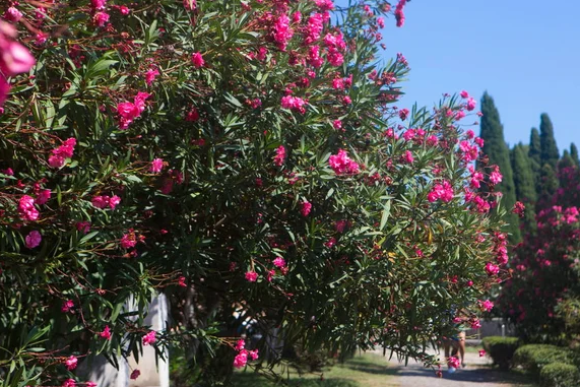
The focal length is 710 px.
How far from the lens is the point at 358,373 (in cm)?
1908

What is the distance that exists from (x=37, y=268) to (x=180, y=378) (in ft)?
27.1

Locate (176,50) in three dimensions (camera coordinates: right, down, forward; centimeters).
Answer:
(-80, -101, 501)

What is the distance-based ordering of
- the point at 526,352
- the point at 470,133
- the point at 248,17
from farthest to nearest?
the point at 526,352 → the point at 470,133 → the point at 248,17

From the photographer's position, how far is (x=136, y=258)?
17.3ft

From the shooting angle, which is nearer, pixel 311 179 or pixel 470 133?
pixel 311 179

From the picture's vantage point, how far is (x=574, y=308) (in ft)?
52.8

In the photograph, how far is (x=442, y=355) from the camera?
24.5 metres

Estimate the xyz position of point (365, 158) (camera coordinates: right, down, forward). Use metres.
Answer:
(0.60, -0.27, 5.64)

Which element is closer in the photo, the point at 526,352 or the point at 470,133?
the point at 470,133

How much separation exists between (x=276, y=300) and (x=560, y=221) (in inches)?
538

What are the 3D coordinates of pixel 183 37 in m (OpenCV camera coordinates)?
(-0.77, -1.14, 5.18)

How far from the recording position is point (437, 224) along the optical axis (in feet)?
18.6

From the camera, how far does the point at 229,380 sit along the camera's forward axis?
7.65m

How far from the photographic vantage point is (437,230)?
574cm

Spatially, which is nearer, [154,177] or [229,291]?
[154,177]

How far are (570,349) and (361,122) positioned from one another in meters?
13.2

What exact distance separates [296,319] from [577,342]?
14020 millimetres

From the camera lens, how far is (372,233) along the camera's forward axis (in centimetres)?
520

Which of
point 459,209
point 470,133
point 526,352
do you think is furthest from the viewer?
point 526,352

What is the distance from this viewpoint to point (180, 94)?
519 cm

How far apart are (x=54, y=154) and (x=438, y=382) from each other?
566 inches

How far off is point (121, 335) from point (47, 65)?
1.90 metres
